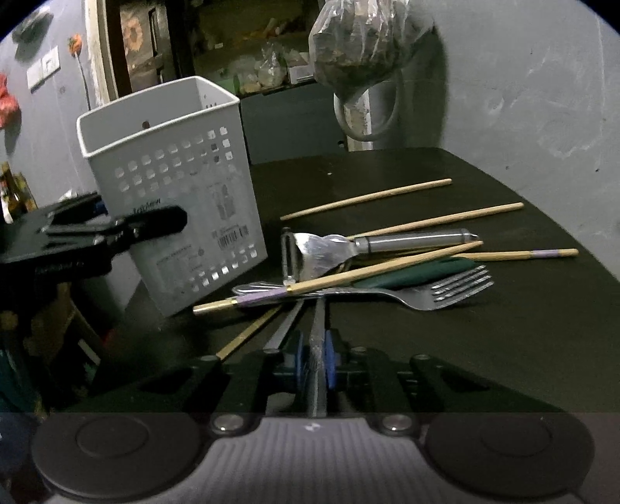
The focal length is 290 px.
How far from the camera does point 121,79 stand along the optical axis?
60.6 centimetres

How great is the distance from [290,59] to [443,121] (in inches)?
60.98

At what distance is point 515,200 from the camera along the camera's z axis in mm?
306

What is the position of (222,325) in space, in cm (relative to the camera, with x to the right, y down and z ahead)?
(-6.7, 4.0, 20.1)

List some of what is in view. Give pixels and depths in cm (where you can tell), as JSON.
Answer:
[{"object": "basket", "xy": [174, 194], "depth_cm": 17.4}, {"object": "steel peeler", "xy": [321, 252], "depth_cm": 22.2}, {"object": "flat metal utensil handle", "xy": [318, 330]}, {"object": "fork", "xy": [445, 295], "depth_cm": 18.7}]

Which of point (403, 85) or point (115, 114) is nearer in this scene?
point (115, 114)

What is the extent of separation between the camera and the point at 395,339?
17.2 cm

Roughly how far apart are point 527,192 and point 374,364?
0.378 metres

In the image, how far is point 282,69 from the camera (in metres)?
1.568

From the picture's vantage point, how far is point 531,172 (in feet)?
0.941

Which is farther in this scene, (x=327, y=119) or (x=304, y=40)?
(x=304, y=40)

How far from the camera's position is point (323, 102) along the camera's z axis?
1006 mm

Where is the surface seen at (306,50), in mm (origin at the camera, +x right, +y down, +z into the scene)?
(-55, -1461, 1501)

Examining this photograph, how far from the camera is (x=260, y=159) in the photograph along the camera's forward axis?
113.0 centimetres

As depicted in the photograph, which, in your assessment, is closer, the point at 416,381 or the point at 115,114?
the point at 416,381

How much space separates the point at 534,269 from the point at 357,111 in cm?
67.8

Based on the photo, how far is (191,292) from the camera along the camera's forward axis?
21.1cm

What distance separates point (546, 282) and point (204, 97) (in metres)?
0.337
